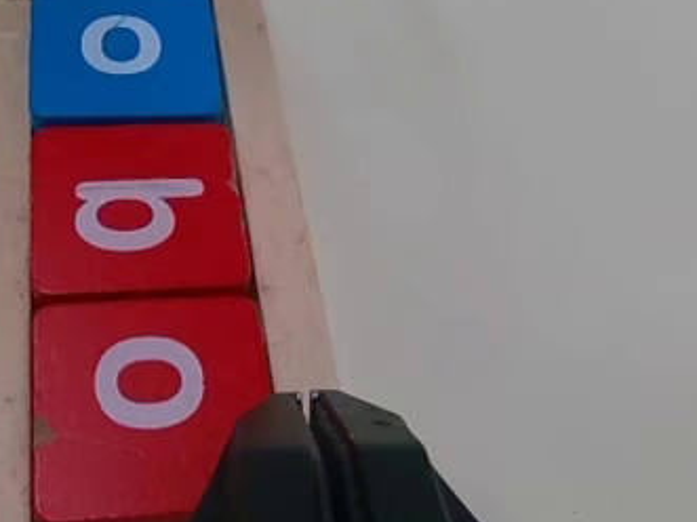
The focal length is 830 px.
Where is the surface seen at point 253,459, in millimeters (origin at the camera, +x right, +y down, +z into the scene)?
(-8, 18, 72)

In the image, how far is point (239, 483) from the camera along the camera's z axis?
0.230 feet

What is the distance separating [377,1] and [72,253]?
11.0 cm

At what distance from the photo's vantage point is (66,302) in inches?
4.32

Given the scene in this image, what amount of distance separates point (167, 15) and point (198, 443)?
0.08 m

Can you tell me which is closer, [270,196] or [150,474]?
[150,474]

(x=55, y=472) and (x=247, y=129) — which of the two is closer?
(x=55, y=472)

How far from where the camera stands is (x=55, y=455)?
0.10m

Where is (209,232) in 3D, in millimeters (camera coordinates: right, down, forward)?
(-20, -4, 119)

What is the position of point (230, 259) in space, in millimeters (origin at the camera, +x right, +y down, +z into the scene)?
(-17, 0, 117)

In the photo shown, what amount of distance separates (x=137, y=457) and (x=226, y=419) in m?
0.01

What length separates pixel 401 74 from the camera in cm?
18.3

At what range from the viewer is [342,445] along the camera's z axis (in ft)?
0.26

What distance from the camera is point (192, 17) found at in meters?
0.14

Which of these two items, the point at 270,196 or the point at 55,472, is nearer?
the point at 55,472

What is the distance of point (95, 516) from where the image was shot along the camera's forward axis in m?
0.09

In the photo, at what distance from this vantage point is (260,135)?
0.14 m

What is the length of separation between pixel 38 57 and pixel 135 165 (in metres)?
0.03

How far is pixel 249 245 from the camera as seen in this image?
12.5 centimetres

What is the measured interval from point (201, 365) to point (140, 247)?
20mm
